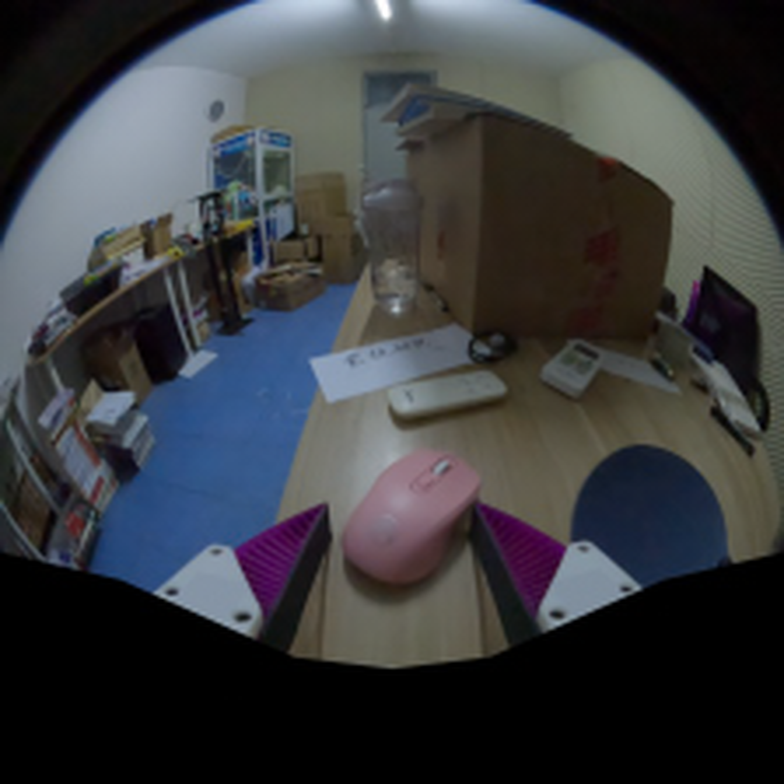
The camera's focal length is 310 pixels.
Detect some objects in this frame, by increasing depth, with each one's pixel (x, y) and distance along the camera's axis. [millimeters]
pink computer mouse: [400, 533]; 147 mm
white remote control: [463, 390]; 297 mm
large brown cardboard box: [526, 229]; 317 mm
white paper sheet: [351, 372]; 351 mm
white paper sheet: [635, 369]; 356 mm
clear plastic bottle: [390, 215]; 383 mm
large brown cardboard box: [159, 232]; 1472 mm
large brown cardboard box: [288, 292]; 2294 mm
large brown cardboard box: [320, 194]; 2479 mm
large brown cardboard box: [341, 243]; 2749 mm

